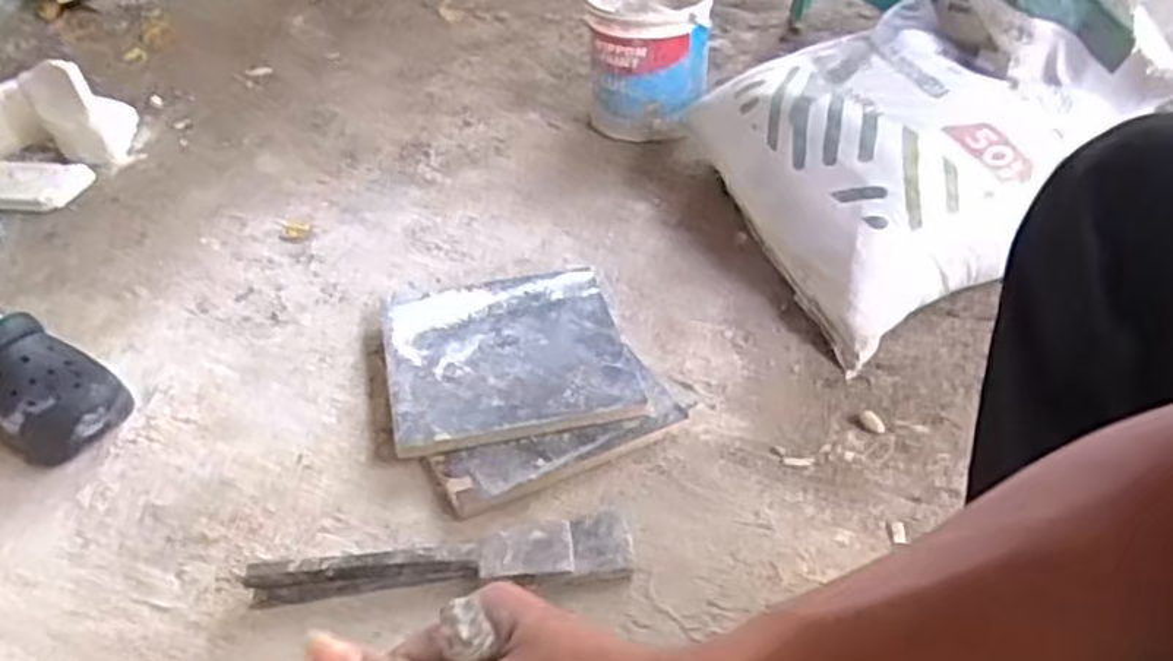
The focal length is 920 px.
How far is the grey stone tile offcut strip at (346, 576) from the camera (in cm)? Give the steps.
Opposite edges: (244, 586), (477, 561)
Real span ≈ 20.2 cm
Apparent span = √((477 - 244)² + (586 - 561)²) = 234 px
Distance = focal length × real span / apparent span = 920 × 20.2 / 234 = 79.4 cm
